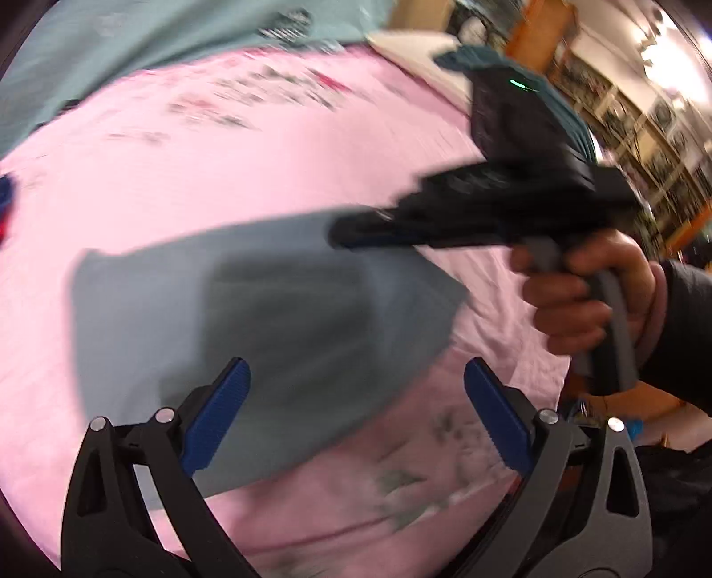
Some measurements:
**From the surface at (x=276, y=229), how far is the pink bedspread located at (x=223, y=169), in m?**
0.109 meters

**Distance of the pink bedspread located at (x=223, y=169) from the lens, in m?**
0.239 meters

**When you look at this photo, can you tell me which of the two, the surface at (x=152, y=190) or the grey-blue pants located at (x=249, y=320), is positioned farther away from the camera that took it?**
the surface at (x=152, y=190)

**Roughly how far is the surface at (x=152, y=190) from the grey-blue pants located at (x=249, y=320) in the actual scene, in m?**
0.185 meters

